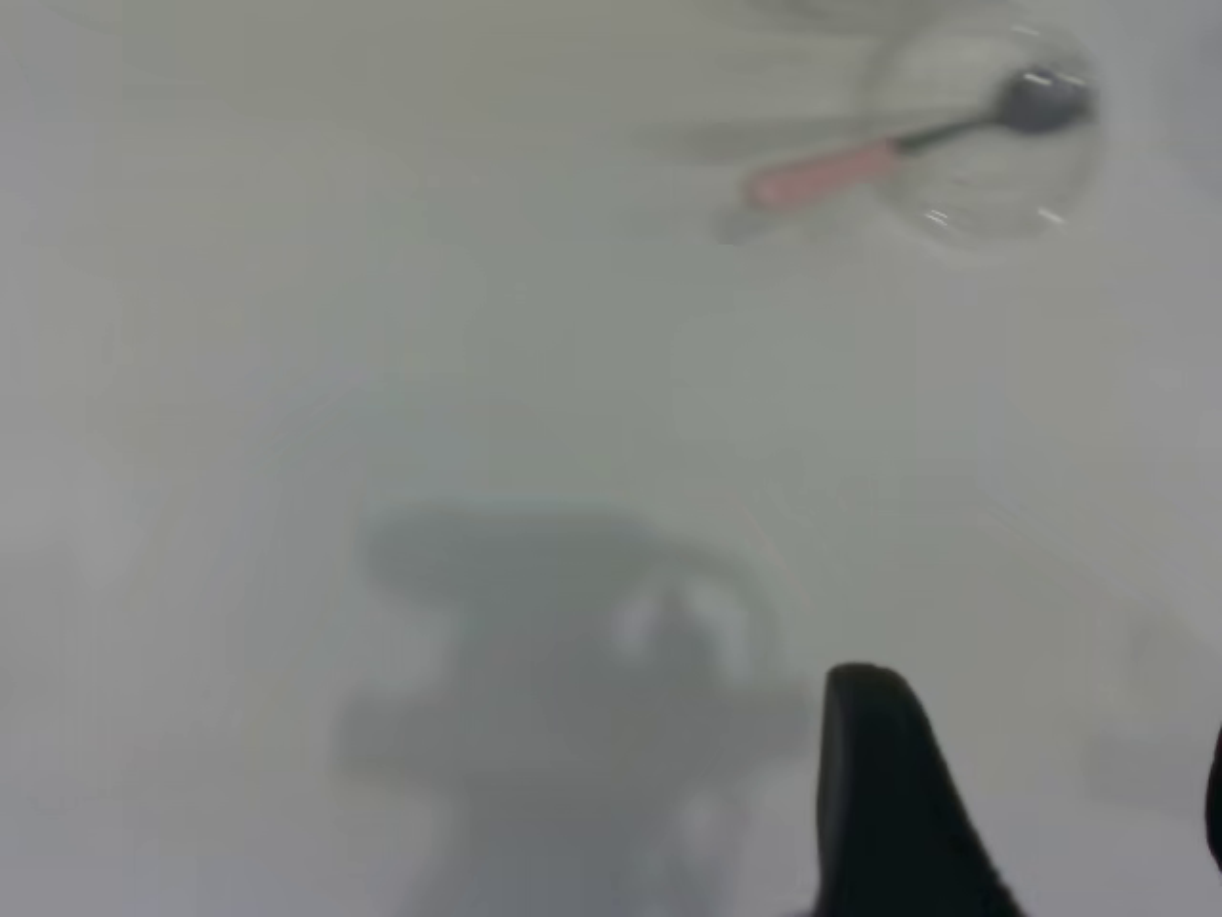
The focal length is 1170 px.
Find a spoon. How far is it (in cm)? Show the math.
Location: (1041, 100)
Opposite edges: (746, 198), (1087, 85)
Span in pixels = √((1087 - 746)² + (198 - 85)²) = 359 px
Actual span ≈ 13.5 cm
Depth = focal length × actual span / span in pixels = 1170 × 13.5 / 359 = 44.0 cm
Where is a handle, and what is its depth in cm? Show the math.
Location: (791, 186)
Opposite edges: (748, 196), (896, 160)
Span in pixels = √((896 - 748)² + (196 - 160)²) = 152 px
Actual span ≈ 5.7 cm
Depth = focal length × actual span / span in pixels = 1170 × 5.7 / 152 = 43.9 cm
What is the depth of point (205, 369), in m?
0.43
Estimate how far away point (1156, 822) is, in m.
0.42
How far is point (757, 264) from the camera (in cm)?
43.5
